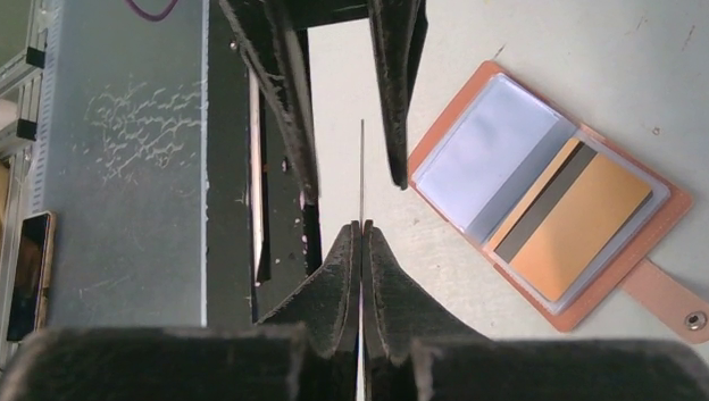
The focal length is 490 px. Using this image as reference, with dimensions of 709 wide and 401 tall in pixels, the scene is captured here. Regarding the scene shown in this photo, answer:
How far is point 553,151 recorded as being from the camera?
0.975 ft

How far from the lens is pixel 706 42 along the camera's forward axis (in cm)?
26.8

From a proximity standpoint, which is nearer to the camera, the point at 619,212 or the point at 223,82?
the point at 619,212

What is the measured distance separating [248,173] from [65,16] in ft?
1.71

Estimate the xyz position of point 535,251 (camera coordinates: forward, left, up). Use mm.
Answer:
(295, -110, -31)

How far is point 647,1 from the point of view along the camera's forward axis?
0.29 meters

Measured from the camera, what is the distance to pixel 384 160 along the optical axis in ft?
1.24

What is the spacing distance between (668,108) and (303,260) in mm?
277

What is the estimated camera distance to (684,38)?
27.4cm

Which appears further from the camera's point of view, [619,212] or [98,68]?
[98,68]

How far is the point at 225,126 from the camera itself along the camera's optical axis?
48.5cm

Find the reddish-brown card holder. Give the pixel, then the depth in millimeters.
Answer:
[676,207], 261 millimeters

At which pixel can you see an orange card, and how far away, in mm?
(576,230), 283 mm

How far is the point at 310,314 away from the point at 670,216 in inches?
9.98

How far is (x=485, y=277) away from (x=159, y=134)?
1.308ft

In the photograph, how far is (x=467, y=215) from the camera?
1.058 ft

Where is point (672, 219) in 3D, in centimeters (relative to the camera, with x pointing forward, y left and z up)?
(26.2, -17.3, -1.1)

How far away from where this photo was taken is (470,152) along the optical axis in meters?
0.33

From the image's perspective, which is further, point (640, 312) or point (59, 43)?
point (59, 43)
